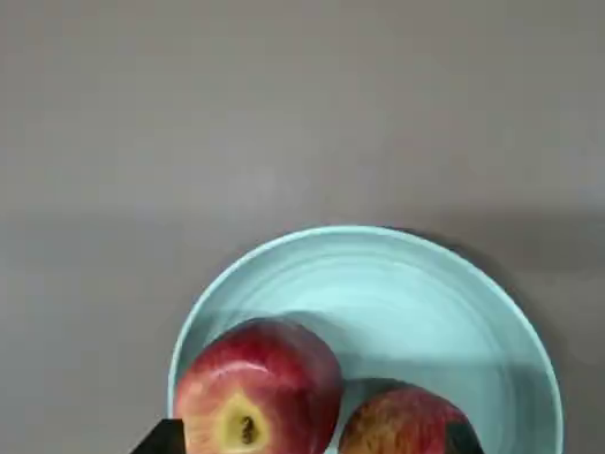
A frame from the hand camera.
Operator: Where is the green plate seen at (494, 346) relative to my fingertips, in my own frame? Report lengths in cm. Roughly is fine. Number only. Positive means left and down and forward.
Robot: (-8, -1, 7)
